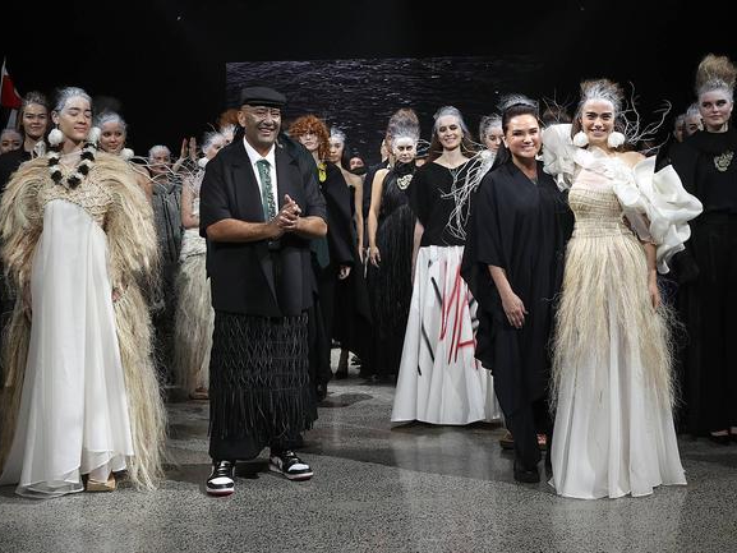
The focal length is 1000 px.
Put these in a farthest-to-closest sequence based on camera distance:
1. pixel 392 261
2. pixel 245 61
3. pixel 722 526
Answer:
pixel 245 61 → pixel 392 261 → pixel 722 526

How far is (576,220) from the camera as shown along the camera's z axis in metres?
3.95

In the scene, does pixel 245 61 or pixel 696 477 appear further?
pixel 245 61

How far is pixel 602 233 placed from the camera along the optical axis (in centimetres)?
388

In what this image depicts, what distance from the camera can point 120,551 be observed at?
3110mm

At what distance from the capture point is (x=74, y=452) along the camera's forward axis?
12.5ft

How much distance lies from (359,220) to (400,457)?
298 centimetres

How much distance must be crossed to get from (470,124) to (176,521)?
577 cm

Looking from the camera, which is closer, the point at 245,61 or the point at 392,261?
the point at 392,261

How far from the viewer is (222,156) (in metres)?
3.97

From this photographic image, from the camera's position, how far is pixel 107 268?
3962 mm

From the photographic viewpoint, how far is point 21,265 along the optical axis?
13.1 feet

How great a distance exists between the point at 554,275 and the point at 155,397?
1696 mm

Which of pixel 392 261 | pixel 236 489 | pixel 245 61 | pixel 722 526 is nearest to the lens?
pixel 722 526

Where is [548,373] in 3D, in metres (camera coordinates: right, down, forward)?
(0.72, 0.39, 4.00)

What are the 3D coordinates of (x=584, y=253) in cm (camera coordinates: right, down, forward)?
(83, -9, 386)

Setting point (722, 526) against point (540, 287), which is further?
point (540, 287)

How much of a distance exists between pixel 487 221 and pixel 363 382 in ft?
11.3

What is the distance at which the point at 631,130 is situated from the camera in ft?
14.4

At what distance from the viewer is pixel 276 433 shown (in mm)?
4027

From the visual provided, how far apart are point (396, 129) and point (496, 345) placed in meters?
2.86

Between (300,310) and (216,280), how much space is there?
0.35 metres

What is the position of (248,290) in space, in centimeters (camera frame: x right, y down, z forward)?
(-47, 5, 390)
